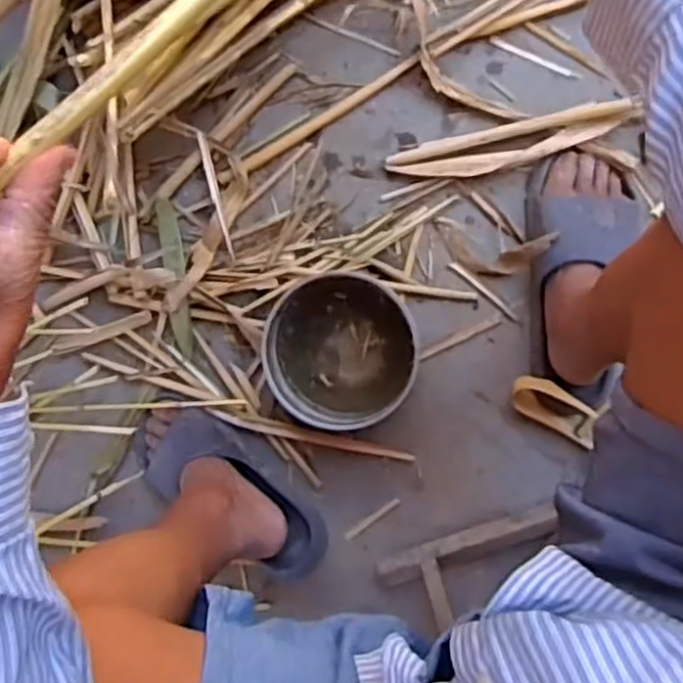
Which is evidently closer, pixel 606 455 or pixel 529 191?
pixel 606 455

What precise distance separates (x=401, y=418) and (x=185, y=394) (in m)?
0.248

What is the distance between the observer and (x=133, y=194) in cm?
85.9

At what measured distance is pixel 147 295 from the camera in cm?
85.9

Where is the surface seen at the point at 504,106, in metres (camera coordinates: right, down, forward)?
(0.173, -0.250, 0.817)

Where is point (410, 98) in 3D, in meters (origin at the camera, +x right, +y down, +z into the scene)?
(0.074, -0.261, 0.826)

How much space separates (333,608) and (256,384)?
27.4 centimetres

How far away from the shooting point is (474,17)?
0.806m

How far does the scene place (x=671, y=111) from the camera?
339 mm

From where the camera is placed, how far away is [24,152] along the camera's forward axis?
31.0cm

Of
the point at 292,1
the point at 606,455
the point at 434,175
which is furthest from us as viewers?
the point at 434,175

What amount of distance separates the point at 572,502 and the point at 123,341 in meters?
0.561

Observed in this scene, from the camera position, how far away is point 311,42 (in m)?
0.830

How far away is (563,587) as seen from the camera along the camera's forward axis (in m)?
0.439

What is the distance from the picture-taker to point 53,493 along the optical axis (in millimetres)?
929

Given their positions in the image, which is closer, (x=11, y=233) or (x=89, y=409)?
(x=11, y=233)

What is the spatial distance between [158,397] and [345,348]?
229 millimetres

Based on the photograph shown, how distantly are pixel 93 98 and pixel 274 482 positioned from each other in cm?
57.2

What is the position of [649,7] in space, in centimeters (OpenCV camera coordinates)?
(13.7, -14.8, 34.2)

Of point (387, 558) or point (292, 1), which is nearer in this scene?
point (292, 1)

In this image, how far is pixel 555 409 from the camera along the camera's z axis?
31.69 inches

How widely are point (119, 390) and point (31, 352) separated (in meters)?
0.121

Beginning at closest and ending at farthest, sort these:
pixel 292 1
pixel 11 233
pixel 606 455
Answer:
pixel 11 233 < pixel 606 455 < pixel 292 1
